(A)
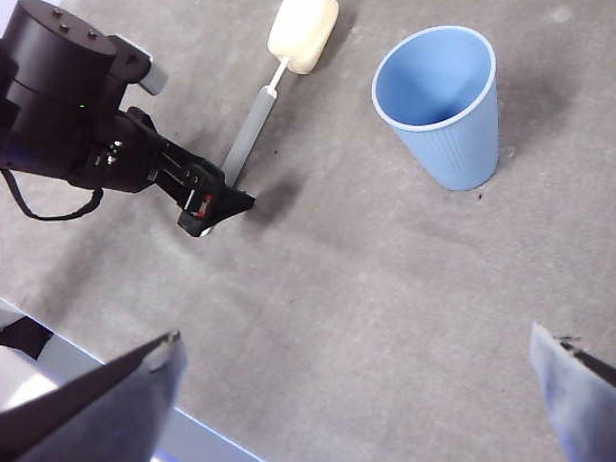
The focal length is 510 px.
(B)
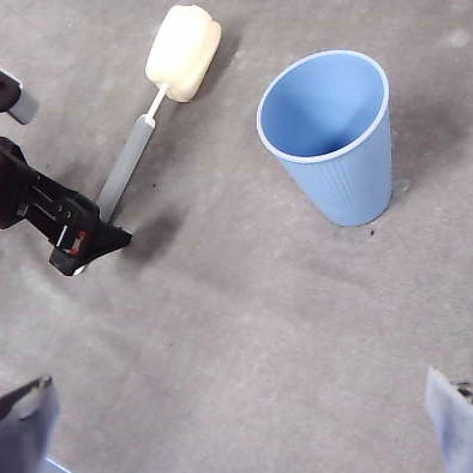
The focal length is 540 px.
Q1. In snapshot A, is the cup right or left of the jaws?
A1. right

